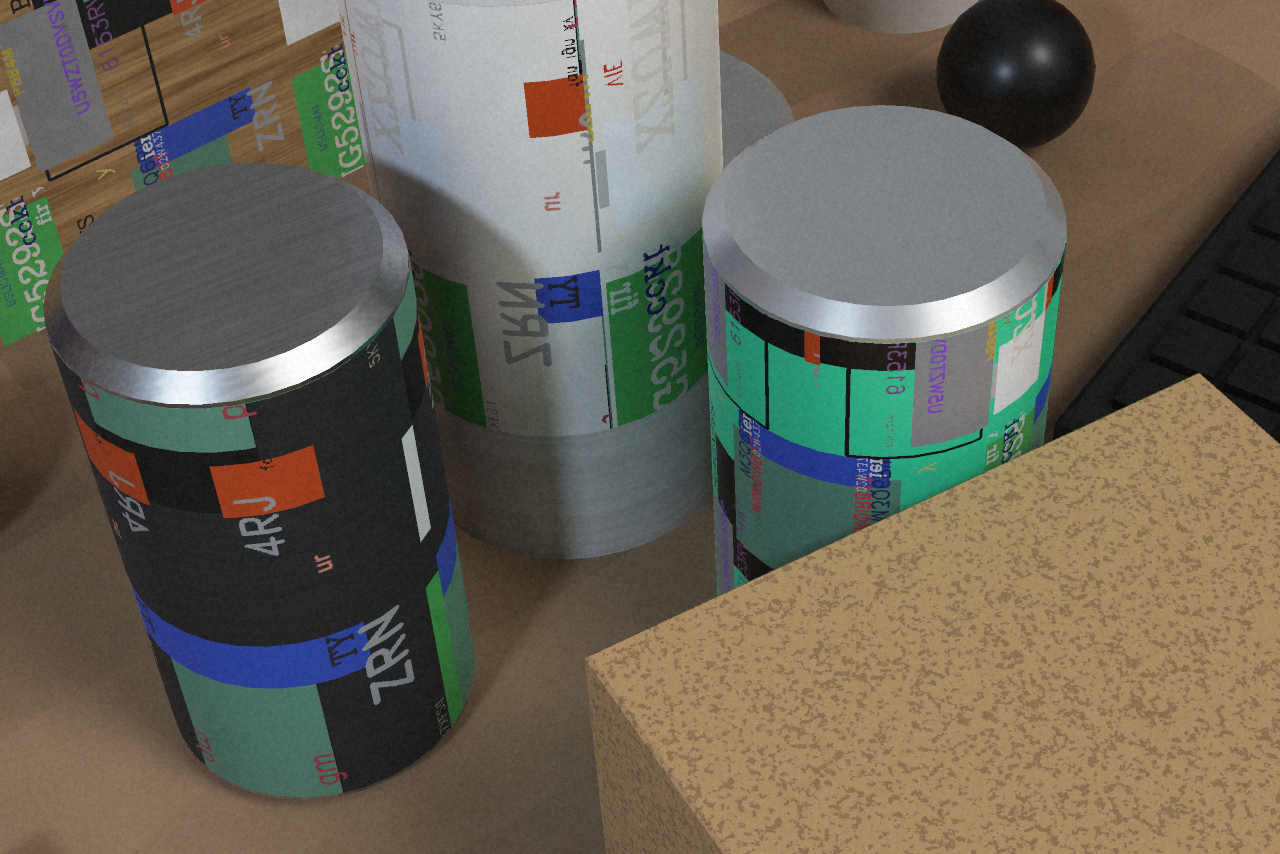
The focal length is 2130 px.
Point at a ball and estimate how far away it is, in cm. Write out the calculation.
Pixel: (1017, 69)
Edges: (949, 30), (1088, 100)
Span in the image = √((1088 − 949)² + (100 − 30)²) = 156 px
True span ≈ 4.2 cm
Depth = focal length × true span ÷ span in the image = 2130 × 4.2 ÷ 156 = 57.3 cm
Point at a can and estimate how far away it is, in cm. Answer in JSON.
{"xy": [871, 323], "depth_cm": 36.6}
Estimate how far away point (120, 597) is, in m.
0.491
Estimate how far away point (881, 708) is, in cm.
34.7
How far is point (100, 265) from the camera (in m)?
0.384
